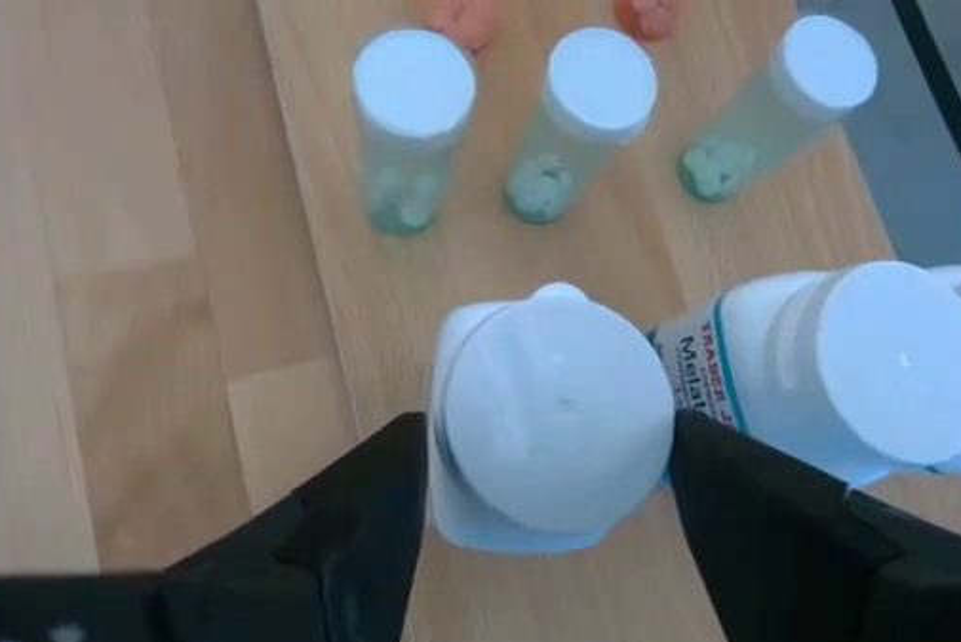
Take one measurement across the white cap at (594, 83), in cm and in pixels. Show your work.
Actual span ≈ 2.5 cm
Edge pixels: (548, 74), (656, 97)
Apparent span = √((656 − 548)² + (97 − 74)²) = 110 px
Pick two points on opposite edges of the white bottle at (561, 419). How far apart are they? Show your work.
Actual span ≈ 3.9 cm
Edge pixels: (431, 419), (672, 419)
Apparent span = 672 − 431 = 241 px
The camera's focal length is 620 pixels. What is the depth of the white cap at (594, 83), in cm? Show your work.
Distance from the camera = focal length × actual span ÷ apparent span = 620 × 2.5 ÷ 110 = 14.1 cm
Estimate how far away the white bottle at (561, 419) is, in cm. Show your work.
Distance from the camera = focal length × actual span ÷ apparent span = 620 × 3.9 ÷ 241 = 10.0 cm
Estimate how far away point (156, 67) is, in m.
0.233
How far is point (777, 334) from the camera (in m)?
0.124
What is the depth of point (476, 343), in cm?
10.0
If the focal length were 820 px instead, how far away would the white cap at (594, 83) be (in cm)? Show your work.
Distance from the camera = focal length × actual span ÷ apparent span = 820 × 2.5 ÷ 110 = 18.6 cm
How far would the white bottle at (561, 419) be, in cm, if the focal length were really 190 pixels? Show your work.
Distance from the camera = focal length × actual span ÷ apparent span = 190 × 3.9 ÷ 241 = 3.1 cm
